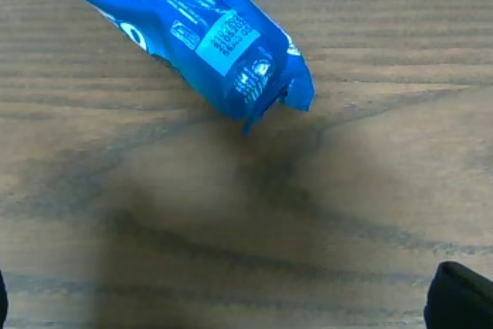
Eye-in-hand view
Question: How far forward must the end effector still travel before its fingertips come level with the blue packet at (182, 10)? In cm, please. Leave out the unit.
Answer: 11.9

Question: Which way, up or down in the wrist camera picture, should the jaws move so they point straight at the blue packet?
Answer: up

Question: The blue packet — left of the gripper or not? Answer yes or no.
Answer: yes

